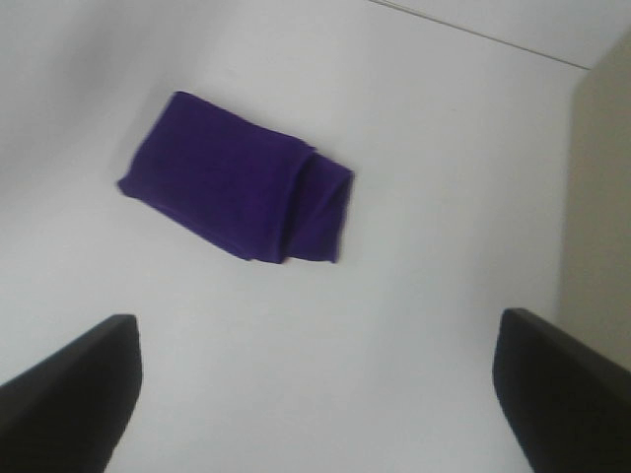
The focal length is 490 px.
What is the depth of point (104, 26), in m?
0.517
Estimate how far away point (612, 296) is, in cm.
35.8
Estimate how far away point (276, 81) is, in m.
0.499
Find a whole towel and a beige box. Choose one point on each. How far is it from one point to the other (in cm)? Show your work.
Whole towel: at (237, 179), depth ≈ 45.5 cm
Beige box: at (597, 177), depth ≈ 40.8 cm
Gap in the image plane ≈ 30.4 cm
Depth gap = 45.5 - 40.8 = 4.7 cm
Total distance = √(gap in the image plane² + depth gap²) = √(30.4² + 4.7²) = 30.8 cm
